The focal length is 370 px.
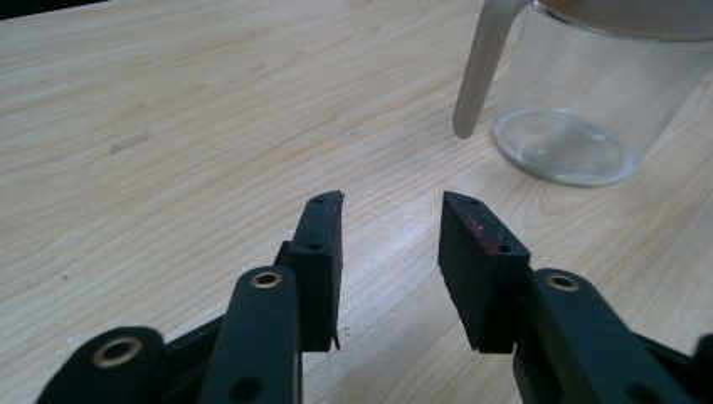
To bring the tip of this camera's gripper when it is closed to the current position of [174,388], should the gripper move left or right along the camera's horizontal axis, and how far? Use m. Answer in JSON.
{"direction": "left", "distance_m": 0.038}

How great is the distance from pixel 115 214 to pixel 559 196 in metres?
0.218

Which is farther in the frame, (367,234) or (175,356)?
(367,234)

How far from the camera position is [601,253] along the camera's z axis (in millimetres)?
158

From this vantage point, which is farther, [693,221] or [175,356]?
[693,221]

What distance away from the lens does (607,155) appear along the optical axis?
0.173 m

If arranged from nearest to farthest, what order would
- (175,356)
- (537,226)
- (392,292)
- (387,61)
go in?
(175,356) → (392,292) → (537,226) → (387,61)

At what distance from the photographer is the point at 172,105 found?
9.51 inches

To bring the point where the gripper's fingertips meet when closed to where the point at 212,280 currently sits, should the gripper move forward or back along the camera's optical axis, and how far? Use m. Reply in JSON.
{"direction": "forward", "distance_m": 0.036}

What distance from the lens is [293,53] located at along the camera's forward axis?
0.974 feet

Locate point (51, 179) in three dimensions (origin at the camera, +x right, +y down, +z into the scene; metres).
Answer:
(-0.161, -0.012, 0.191)

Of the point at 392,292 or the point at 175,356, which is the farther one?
the point at 392,292

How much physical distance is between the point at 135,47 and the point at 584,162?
0.340 meters

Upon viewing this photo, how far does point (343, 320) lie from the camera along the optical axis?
13.7 cm

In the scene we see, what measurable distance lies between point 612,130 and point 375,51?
19.2 centimetres

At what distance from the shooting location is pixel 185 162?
0.201 metres

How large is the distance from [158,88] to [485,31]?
8.69 inches

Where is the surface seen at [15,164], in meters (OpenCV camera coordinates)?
(-0.188, -0.021, 0.200)

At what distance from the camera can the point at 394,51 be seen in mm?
299

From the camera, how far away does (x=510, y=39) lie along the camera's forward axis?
1.036 ft

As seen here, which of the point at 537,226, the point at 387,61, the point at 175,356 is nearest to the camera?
the point at 175,356

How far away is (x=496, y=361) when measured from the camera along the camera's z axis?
0.127 meters

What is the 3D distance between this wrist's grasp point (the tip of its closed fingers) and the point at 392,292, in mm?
43

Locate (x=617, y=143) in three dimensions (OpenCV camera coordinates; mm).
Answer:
(121, -27, 168)

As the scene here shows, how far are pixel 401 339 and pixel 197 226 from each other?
10.5 cm

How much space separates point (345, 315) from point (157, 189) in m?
0.120

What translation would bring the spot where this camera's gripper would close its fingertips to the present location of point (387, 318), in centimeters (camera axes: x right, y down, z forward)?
(0.2, 3.6, 2.4)
